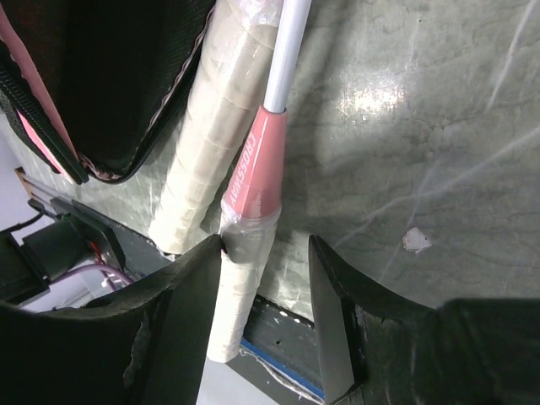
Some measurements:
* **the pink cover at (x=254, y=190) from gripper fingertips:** 3.8 cm
